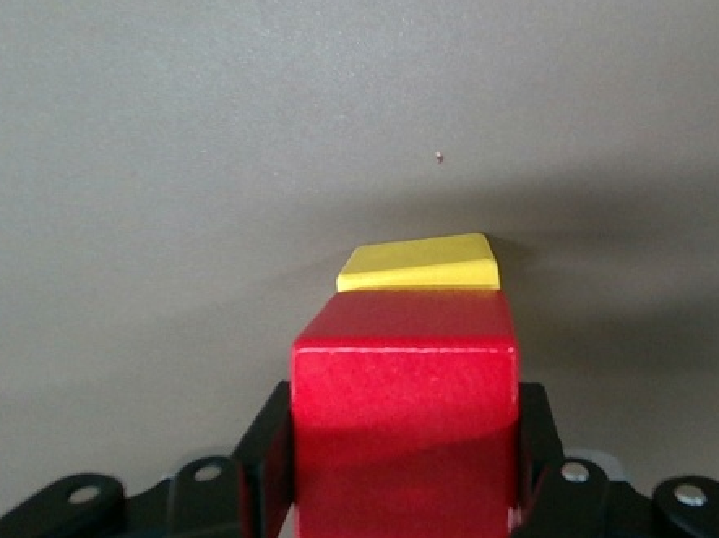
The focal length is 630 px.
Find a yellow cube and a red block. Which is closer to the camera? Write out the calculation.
Yellow cube: pixel (419, 263), depth ≈ 20.1 cm
Red block: pixel (406, 420), depth ≈ 13.9 cm
Depths: 13.9 < 20.1
Closer to the camera: red block
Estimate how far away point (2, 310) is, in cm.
23.6
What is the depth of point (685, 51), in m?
0.232
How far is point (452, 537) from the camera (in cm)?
13.9
